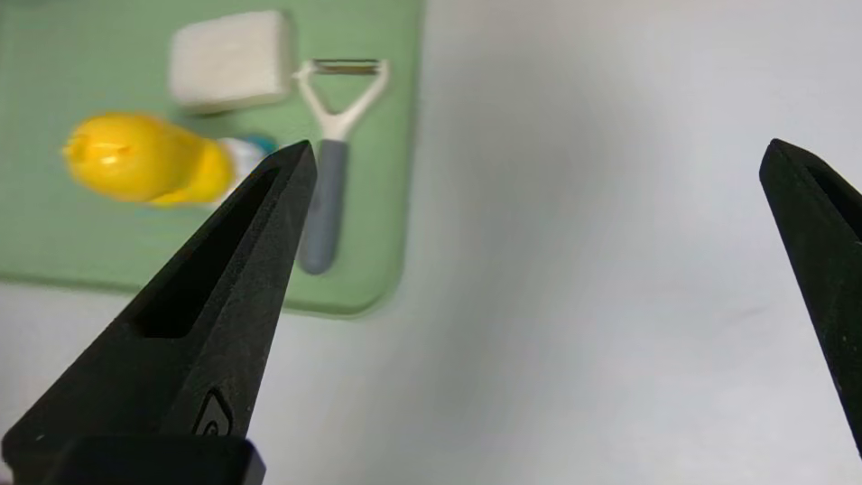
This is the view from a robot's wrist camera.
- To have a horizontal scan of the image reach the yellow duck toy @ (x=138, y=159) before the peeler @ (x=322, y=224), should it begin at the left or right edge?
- Left.
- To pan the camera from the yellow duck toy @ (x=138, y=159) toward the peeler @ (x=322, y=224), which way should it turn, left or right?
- Right.
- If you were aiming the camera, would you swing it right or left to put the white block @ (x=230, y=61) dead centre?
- Left.
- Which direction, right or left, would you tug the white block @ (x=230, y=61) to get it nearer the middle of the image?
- Right.
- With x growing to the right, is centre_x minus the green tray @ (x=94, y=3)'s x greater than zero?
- Yes.
